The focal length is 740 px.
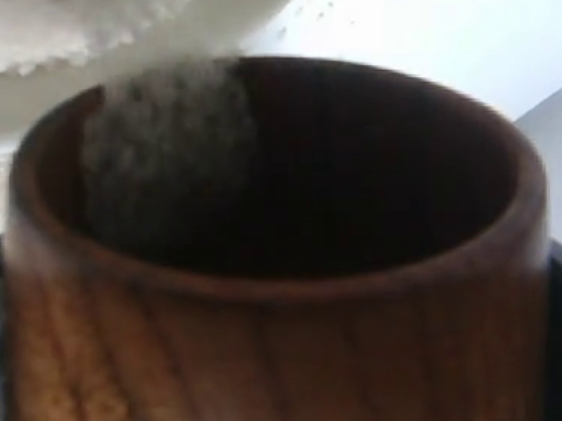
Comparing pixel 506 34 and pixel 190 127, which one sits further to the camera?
pixel 506 34

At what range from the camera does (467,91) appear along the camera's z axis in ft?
1.59

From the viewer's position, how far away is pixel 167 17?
179mm

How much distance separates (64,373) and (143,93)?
0.05 meters

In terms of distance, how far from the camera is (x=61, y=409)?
0.08 m

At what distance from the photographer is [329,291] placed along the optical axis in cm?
7.0

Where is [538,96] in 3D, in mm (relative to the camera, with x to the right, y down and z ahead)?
(205, -91, 596)

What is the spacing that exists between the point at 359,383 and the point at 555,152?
590 millimetres

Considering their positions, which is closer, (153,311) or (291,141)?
(153,311)

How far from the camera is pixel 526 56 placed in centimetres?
50.2

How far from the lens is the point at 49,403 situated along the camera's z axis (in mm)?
84

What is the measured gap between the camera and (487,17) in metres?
0.41

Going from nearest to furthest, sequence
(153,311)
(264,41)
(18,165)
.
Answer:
1. (153,311)
2. (18,165)
3. (264,41)

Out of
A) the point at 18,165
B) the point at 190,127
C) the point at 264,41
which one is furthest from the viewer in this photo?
the point at 264,41

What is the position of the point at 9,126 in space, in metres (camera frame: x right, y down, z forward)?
(-0.059, -0.018, 0.160)

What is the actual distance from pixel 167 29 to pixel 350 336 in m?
0.13

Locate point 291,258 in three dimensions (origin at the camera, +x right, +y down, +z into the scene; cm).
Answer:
(0.2, 0.9, 14.4)

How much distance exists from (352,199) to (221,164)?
0.081 feet

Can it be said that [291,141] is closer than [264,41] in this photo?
Yes

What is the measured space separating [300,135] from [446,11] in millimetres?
265

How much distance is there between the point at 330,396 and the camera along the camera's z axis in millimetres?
73

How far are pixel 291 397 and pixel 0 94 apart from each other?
0.12 m

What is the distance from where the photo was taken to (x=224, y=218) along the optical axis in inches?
5.36
